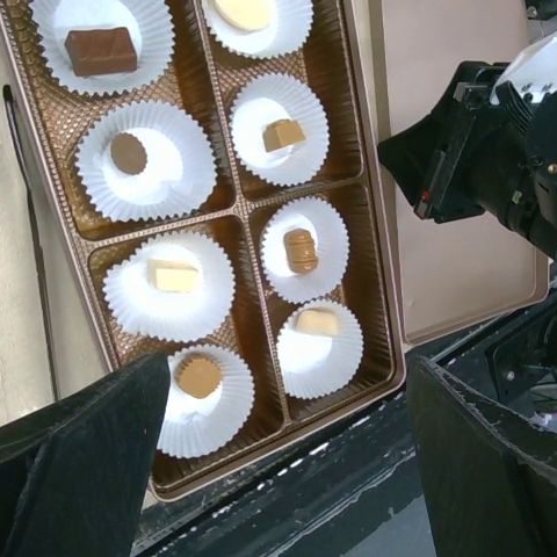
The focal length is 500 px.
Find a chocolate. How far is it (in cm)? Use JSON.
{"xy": [100, 49], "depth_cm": 27.8}
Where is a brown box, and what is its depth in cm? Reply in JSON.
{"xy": [207, 76], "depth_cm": 28.6}
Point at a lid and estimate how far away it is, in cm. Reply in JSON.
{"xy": [472, 269], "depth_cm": 48.8}
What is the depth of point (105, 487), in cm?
10.1
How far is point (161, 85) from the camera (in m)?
0.310
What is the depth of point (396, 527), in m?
0.477
